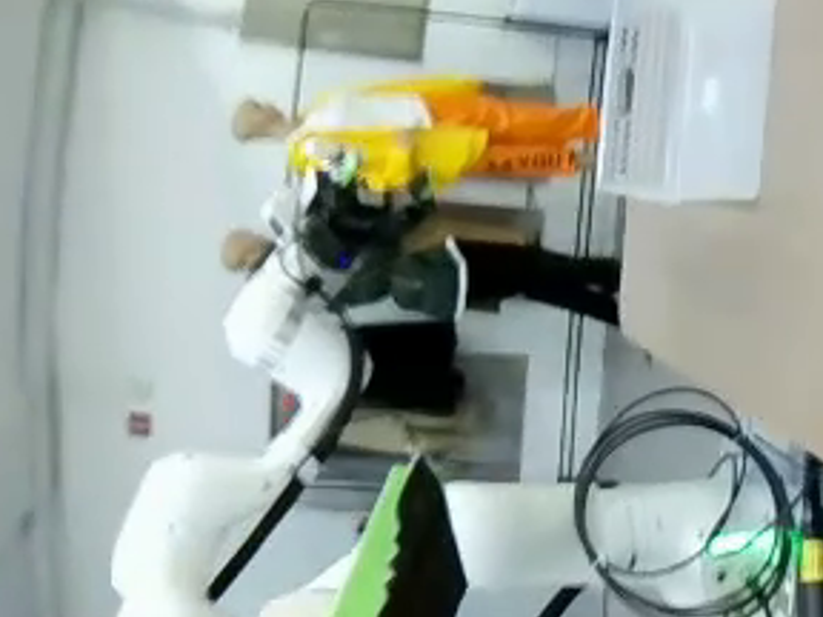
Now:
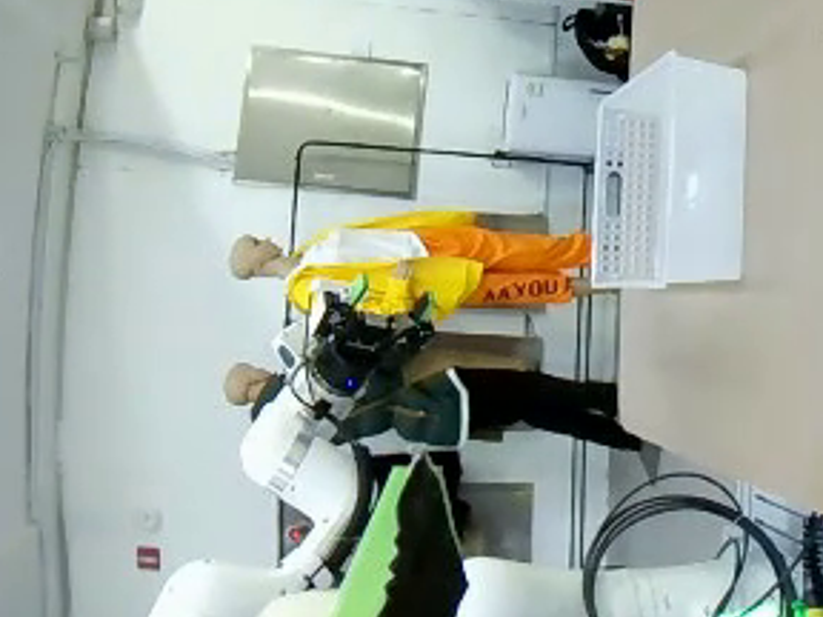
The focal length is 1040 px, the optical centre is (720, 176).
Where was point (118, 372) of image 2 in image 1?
[117, 233]
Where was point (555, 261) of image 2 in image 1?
[561, 132]
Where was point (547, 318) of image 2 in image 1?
[549, 189]
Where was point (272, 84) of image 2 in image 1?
out of view
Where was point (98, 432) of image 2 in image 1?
[96, 294]
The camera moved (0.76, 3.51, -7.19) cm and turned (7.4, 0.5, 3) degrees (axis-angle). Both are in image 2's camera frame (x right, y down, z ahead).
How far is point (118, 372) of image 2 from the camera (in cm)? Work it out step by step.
In image 1: (117, 233)
Lens distortion: too large to triangulate
Depth by eye ≈ 386.4 cm
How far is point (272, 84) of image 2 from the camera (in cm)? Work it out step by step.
In image 1: out of view, so can't triangulate
Depth by eye ≈ 423.2 cm
